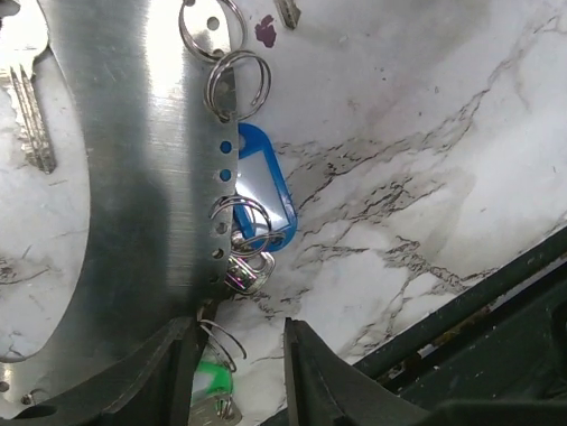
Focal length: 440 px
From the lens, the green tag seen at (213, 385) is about 0.183 m away.
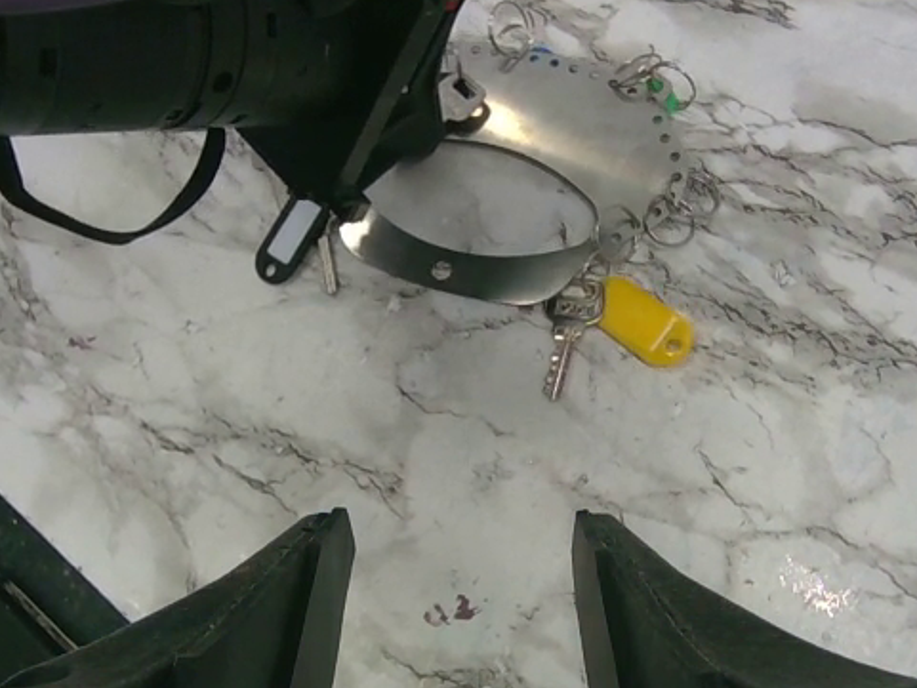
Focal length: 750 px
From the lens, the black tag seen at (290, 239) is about 0.326 m away.
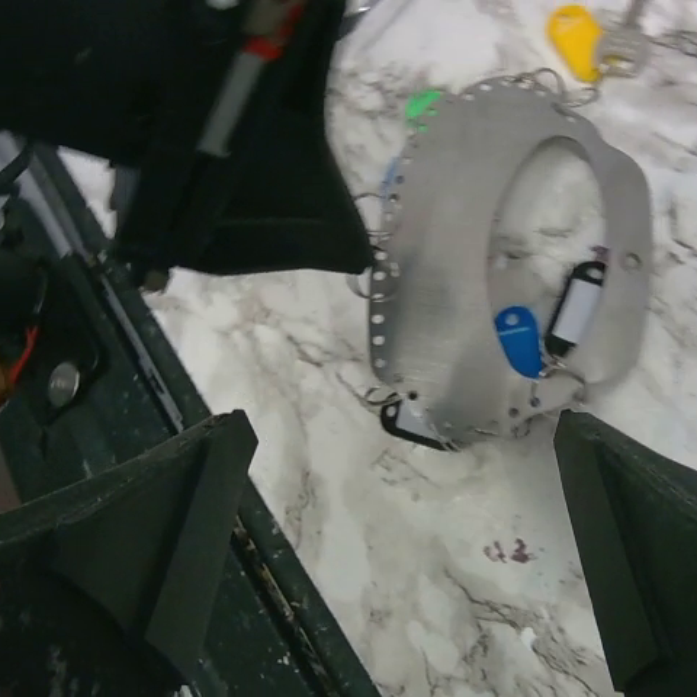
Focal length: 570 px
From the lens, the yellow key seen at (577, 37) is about 0.282 m away.
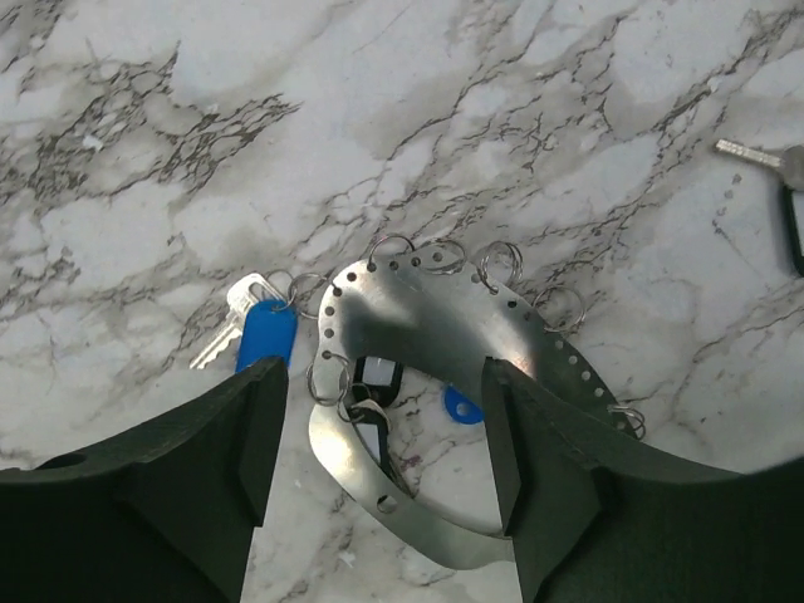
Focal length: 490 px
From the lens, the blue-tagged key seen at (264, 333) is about 0.219 m away.
